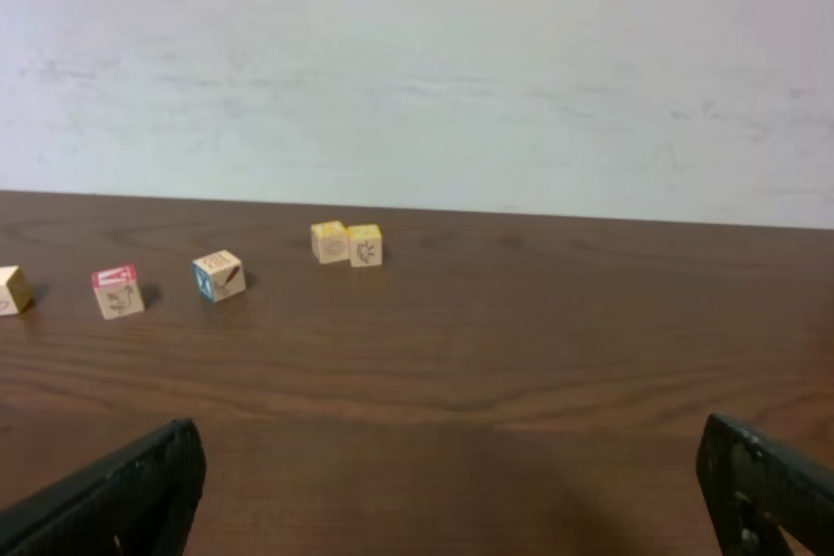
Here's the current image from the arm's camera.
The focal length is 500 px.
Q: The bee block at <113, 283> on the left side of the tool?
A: Yes
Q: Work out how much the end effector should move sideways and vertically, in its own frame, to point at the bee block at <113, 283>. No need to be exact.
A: 25 cm left, 9 cm down
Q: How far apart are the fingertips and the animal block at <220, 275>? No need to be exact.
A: 37 cm
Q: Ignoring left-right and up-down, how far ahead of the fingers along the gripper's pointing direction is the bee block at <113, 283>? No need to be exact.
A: 27 cm
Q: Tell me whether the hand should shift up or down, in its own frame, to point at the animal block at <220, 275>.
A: Down
